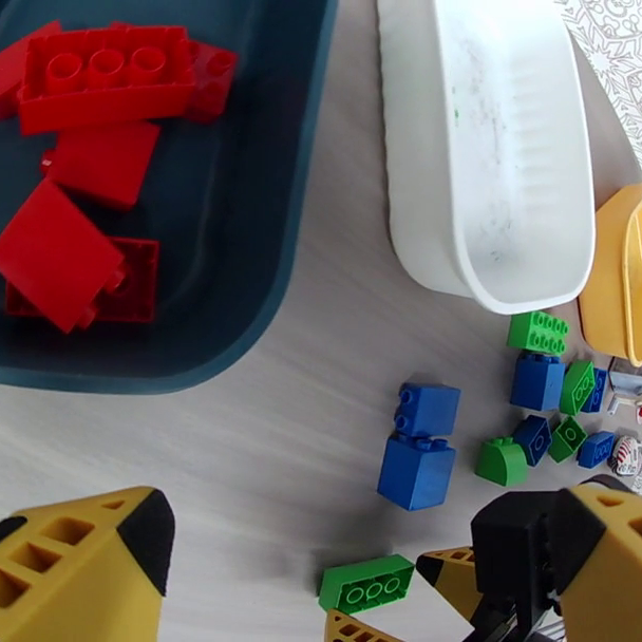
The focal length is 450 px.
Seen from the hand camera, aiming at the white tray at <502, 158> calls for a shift up.
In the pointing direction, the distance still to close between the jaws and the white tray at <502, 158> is 28.1 cm.
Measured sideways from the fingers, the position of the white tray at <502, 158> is 12.2 cm right.
